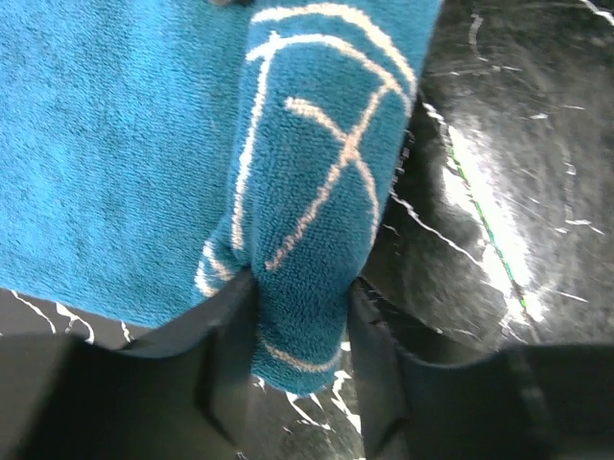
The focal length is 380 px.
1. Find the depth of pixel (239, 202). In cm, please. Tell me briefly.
Pixel (239, 202) sits about 12.2 cm away.
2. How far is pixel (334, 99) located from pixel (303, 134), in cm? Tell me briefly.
That's roughly 1.3 cm.
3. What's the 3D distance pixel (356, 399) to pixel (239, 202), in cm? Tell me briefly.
Around 10.3 cm.
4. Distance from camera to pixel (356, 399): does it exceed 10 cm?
yes
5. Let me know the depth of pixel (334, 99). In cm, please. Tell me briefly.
That's 10.5 cm.
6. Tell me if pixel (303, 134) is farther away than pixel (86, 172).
no
